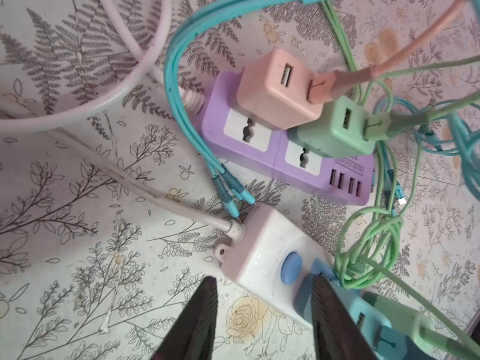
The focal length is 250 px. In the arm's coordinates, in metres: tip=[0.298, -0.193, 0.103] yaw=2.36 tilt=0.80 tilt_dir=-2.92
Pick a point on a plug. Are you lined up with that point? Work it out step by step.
Plug: pixel (273, 90)
Spot straight below the gripper: (195, 247)
Error right in the picture ≈ 0.012 m
Error up in the picture ≈ 0.081 m
Picture right, in the arm's axes = (cos(yaw), sin(yaw)) = (cos(2.36), sin(2.36)) = (-0.710, 0.704)
Picture up, in the arm's axes = (-sin(yaw), cos(yaw)) = (-0.704, -0.710)
Move = error right × picture right + error up × picture up = 0.012 × (-0.710, 0.704) + 0.081 × (-0.704, -0.710) = (-0.066, -0.049) m
Target = tip + move = (0.298, -0.193) + (-0.066, -0.049) = (0.232, -0.242) m
Distance to move = √((-0.066)² + (-0.049)²) = 0.082 m
Lined up (within 0.02 m)? 0.082 ≥ 0.02, so no
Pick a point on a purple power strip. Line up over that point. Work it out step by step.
Purple power strip: pixel (343, 181)
Spot straight below the gripper: (195, 247)
Error right in the picture ≈ 0.112 m
Error up in the picture ≈ 0.043 m
Picture right, in the arm's axes = (cos(yaw), sin(yaw)) = (cos(2.36), sin(2.36)) = (-0.710, 0.704)
Picture up, in the arm's axes = (-sin(yaw), cos(yaw)) = (-0.704, -0.710)
Move = error right × picture right + error up × picture up = 0.112 × (-0.710, 0.704) + 0.043 × (-0.704, -0.710) = (-0.110, 0.048) m
Target = tip + move = (0.298, -0.193) + (-0.110, 0.048) = (0.188, -0.145) m
Distance to move = √((-0.110)² + 0.048²) = 0.120 m
Already lined up (within 0.02 m)? 0.120 ≥ 0.02, so no
